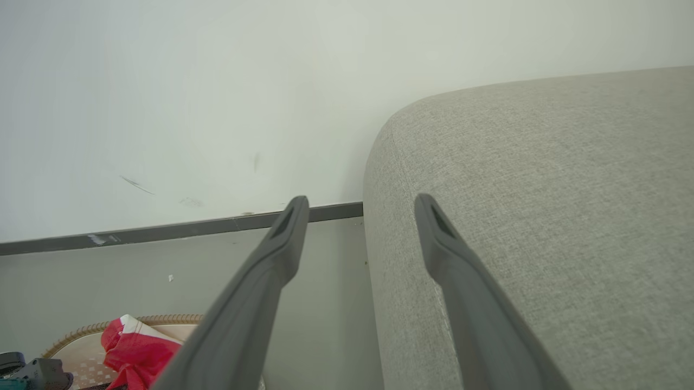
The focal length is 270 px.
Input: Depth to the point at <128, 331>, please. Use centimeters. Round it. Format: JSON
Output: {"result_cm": 32}
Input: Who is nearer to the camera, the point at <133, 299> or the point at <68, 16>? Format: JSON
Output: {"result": "point at <68, 16>"}
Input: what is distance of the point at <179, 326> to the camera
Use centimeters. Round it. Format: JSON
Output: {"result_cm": 34}
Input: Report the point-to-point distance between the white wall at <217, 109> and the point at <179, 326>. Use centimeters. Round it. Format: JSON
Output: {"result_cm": 32}
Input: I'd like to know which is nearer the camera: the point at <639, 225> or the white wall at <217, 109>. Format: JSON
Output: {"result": "point at <639, 225>"}
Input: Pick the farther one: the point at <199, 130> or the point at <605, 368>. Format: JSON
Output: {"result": "point at <199, 130>"}
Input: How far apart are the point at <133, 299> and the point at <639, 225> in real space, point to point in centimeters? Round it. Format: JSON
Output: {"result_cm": 73}
